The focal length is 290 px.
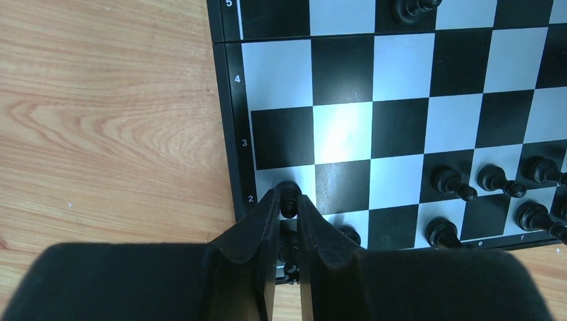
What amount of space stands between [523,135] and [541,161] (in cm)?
2.2

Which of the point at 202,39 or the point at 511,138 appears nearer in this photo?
the point at 202,39

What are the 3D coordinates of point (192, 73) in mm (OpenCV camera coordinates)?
(-50, -47, 149)

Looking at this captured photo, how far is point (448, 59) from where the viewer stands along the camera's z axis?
147mm

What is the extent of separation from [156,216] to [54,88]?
0.084 meters

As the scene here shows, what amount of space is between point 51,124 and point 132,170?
0.045 m

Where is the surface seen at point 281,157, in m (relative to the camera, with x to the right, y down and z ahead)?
(-0.004, -0.003, 0.153)

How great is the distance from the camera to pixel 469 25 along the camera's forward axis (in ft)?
0.470

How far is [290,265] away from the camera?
16.6 cm

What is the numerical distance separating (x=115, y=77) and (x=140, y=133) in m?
0.030

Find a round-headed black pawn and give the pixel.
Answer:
[289,201]

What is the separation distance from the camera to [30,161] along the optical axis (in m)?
0.152

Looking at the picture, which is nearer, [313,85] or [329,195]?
[313,85]

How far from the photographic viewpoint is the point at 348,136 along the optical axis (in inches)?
6.05

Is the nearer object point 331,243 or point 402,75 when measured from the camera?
point 331,243

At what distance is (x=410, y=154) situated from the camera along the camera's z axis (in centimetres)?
16.2

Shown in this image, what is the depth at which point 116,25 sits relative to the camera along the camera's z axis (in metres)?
0.138

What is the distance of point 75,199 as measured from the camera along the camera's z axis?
0.531 ft
